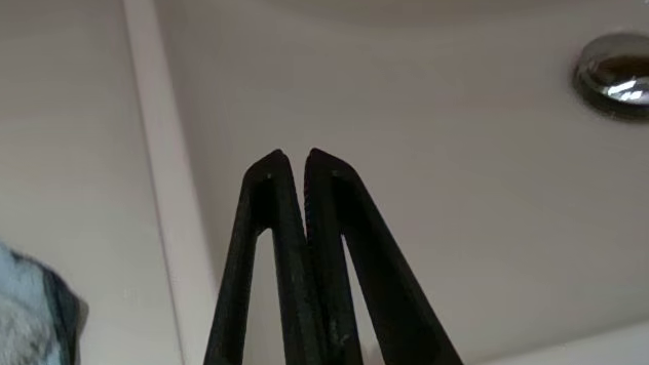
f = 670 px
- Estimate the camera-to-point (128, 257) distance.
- Approximately 307 millimetres.
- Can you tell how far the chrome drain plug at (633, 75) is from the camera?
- Approximately 431 millimetres.
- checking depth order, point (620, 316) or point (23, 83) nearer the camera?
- Point (620, 316).
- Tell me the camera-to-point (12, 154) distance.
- Approximately 353 millimetres.
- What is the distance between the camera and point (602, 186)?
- Approximately 380 millimetres.
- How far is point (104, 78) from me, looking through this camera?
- Approximately 396 millimetres.
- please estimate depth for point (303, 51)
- Approximately 448 millimetres.
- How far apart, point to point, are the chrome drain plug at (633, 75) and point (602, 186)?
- Approximately 91 millimetres.
